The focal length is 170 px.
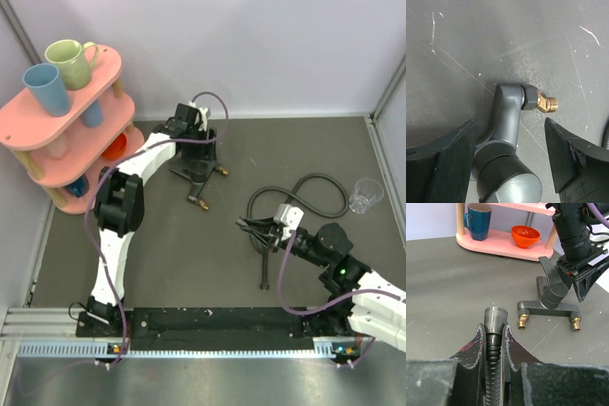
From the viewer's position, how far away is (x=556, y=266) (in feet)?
1.445

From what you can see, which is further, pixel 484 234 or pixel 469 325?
pixel 484 234

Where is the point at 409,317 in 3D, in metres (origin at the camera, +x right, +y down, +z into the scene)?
(-0.234, 0.032, 0.382)

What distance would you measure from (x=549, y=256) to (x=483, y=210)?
302mm

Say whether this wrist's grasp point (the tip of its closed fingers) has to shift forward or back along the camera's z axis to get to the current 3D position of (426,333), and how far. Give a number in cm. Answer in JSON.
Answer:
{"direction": "forward", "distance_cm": 21.4}

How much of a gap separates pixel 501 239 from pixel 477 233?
0.374ft

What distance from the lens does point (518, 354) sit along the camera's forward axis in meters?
0.083

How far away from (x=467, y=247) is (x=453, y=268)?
11.9cm

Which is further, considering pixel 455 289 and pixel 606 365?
pixel 455 289

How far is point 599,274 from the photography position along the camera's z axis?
1.242ft

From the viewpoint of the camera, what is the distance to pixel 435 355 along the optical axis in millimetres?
333

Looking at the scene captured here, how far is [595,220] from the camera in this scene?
319 millimetres

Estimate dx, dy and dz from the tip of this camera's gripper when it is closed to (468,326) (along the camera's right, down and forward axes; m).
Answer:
(-0.085, 0.032, 0.248)

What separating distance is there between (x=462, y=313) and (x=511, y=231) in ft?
1.237

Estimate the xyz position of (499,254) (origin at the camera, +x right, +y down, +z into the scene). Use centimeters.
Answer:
(-3.0, -18.8, 62.4)

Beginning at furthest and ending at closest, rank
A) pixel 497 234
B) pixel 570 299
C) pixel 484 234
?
1. pixel 497 234
2. pixel 484 234
3. pixel 570 299

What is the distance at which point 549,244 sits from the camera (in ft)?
2.236

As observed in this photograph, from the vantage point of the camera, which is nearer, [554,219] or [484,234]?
[554,219]

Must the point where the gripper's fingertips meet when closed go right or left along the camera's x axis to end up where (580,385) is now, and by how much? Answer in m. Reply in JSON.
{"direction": "right", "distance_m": 0.024}

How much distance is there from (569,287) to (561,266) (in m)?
0.097

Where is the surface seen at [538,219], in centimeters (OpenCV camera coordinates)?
(14.7, -41.1, 80.3)

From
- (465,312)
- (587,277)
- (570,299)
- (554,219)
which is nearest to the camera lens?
(554,219)

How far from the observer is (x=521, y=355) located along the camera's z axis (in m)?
0.081

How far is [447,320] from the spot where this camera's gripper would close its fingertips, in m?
0.284

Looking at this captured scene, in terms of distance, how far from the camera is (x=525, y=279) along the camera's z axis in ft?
1.878

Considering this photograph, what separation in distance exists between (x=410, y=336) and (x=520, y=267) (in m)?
0.426

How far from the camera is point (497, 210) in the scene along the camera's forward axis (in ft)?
2.376
